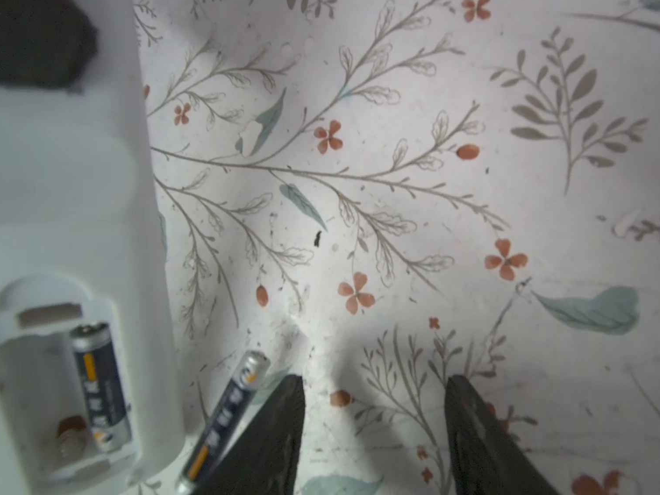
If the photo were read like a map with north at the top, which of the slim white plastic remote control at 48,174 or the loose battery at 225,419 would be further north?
The slim white plastic remote control

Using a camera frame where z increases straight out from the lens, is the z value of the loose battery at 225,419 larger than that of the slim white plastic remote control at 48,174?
Yes

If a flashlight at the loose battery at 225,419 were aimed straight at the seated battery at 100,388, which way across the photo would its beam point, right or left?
Left

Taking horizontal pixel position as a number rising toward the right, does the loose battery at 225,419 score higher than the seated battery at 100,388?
Yes

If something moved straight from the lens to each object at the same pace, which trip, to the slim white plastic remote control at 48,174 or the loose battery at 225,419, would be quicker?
The slim white plastic remote control

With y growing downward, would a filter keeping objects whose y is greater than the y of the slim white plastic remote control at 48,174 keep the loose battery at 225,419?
Yes

